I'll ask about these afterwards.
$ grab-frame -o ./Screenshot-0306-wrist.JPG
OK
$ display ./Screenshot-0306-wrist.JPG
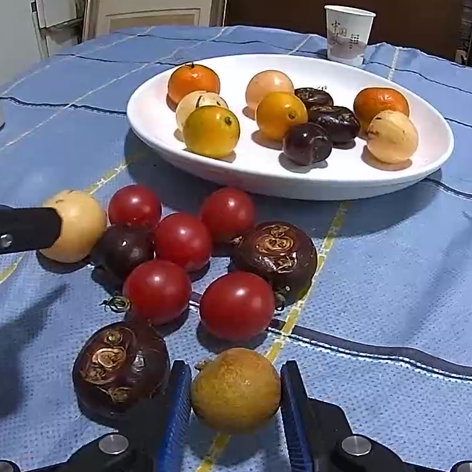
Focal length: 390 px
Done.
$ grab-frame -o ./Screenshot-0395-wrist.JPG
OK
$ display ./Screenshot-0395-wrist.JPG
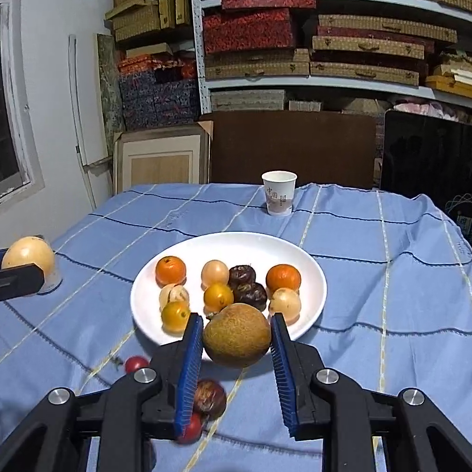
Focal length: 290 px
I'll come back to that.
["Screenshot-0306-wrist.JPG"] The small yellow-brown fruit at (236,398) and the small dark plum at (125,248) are 10.2cm apart.
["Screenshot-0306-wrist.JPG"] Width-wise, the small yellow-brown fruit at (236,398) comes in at 2.8cm.
